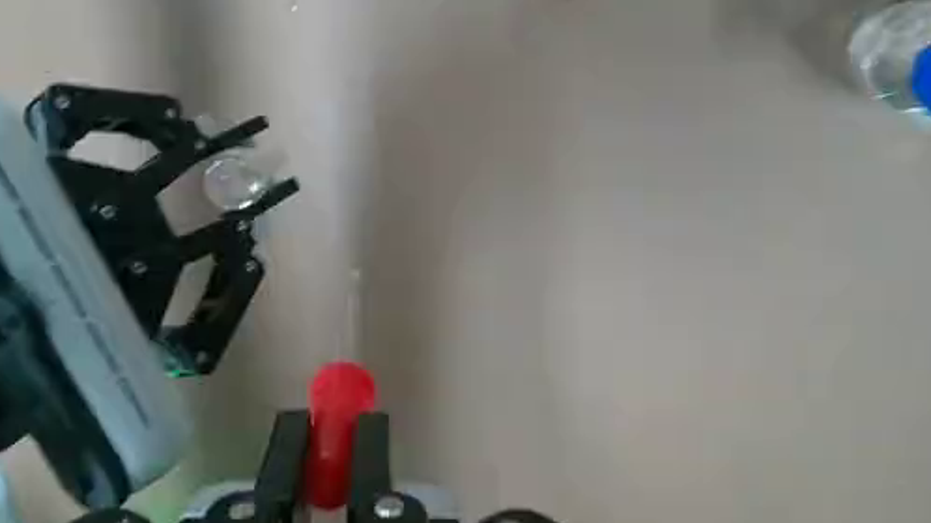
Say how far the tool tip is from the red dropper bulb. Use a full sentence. The distance from the fingertips to the red dropper bulb is 1.1 cm.
